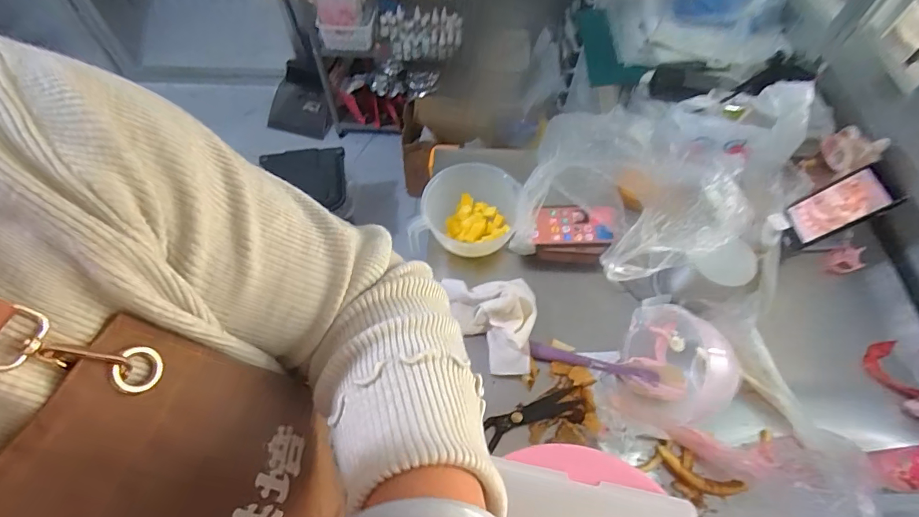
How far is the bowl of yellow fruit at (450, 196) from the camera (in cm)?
74.0
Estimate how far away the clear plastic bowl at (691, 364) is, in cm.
60.8
